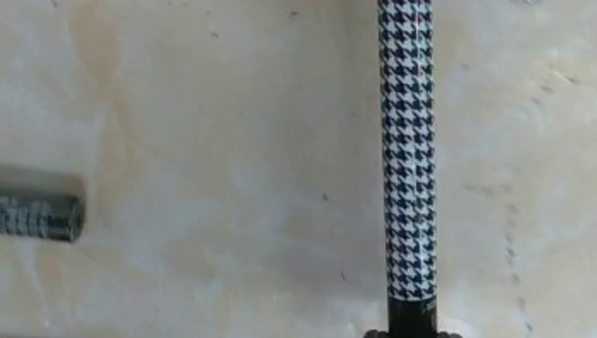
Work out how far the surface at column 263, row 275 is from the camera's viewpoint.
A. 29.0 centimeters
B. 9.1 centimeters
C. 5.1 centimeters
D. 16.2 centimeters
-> D.
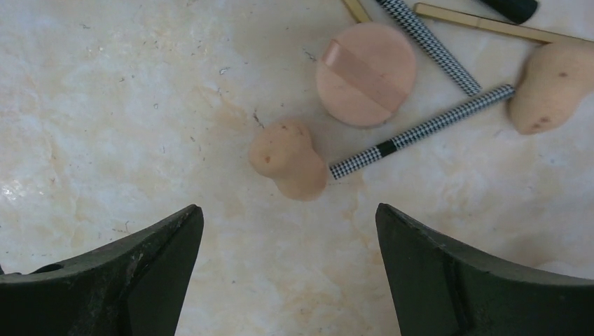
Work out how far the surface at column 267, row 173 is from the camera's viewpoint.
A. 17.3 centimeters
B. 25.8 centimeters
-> A.
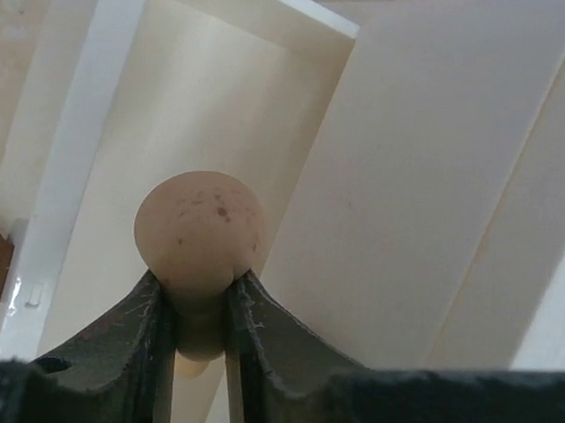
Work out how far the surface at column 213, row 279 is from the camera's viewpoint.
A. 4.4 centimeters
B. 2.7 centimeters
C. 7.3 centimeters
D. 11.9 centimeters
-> D.
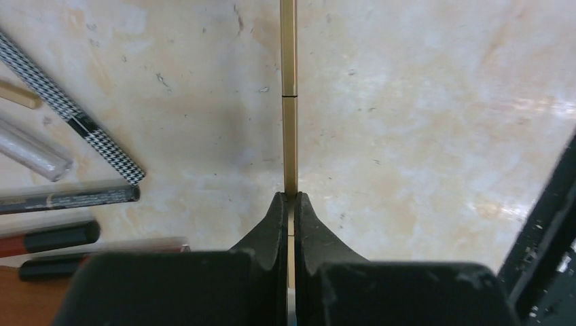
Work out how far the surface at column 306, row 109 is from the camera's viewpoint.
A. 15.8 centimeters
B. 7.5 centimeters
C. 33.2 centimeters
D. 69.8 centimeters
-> A.
